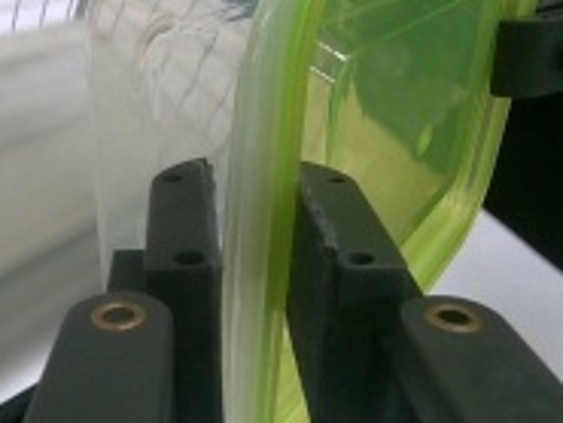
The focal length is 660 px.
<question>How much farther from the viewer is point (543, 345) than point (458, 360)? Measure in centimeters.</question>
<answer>42.3 centimetres</answer>
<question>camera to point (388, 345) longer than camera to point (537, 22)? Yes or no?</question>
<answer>no</answer>
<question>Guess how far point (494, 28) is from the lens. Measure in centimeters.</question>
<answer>20.7 centimetres</answer>
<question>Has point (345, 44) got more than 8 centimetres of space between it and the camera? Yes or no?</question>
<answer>yes</answer>
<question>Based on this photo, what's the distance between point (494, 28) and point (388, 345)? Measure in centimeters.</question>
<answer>14.9 centimetres</answer>
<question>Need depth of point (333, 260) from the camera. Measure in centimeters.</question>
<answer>8.8 centimetres</answer>
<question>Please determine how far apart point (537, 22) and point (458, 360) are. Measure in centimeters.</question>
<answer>15.6 centimetres</answer>
